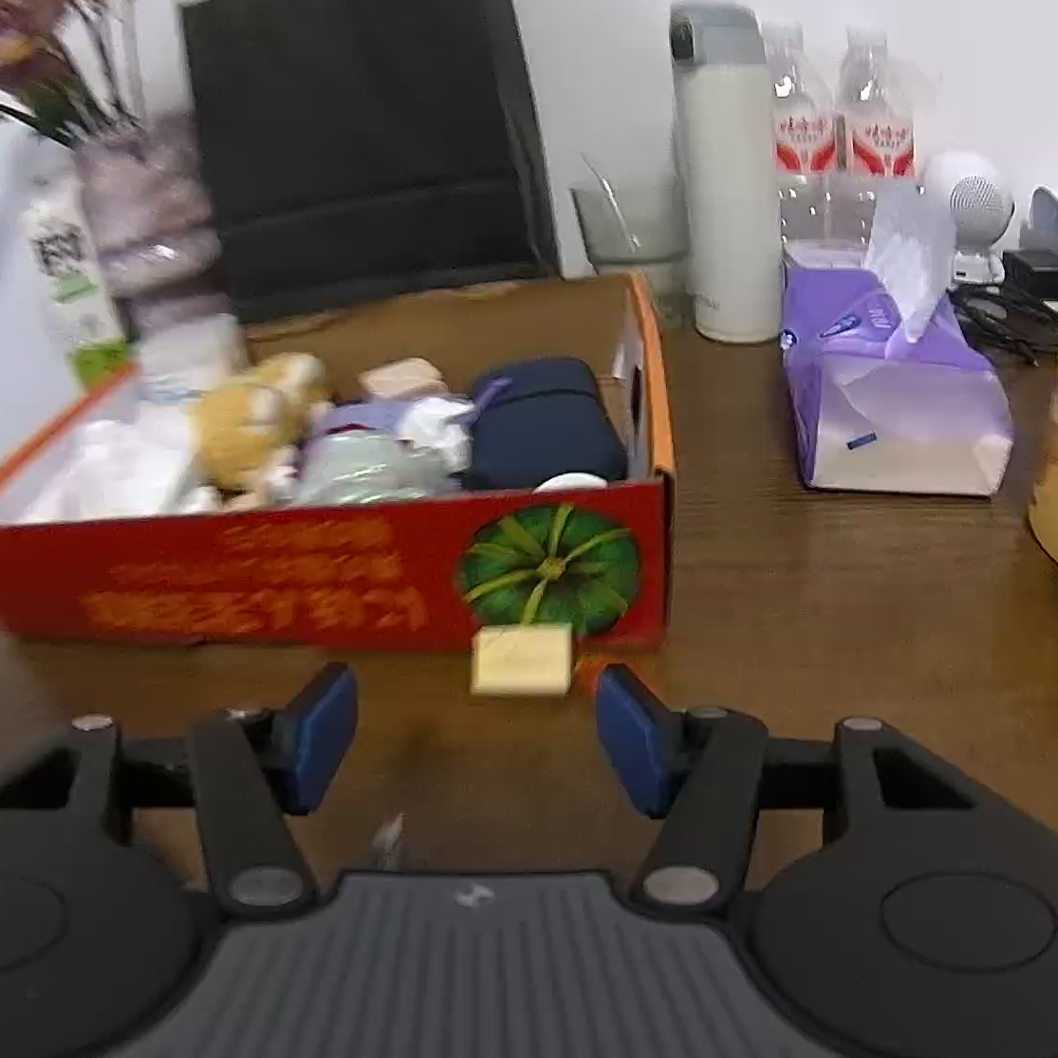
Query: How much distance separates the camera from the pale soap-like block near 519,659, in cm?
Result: 22.8 centimetres.
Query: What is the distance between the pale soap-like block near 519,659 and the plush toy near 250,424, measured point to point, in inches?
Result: 8.3 inches.
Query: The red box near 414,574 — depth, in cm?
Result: 23.2 centimetres.
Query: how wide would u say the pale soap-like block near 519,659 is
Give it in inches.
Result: 0.9 inches.
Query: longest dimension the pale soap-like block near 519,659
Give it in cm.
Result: 3.3 centimetres.
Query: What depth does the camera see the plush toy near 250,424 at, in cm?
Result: 35.9 centimetres.
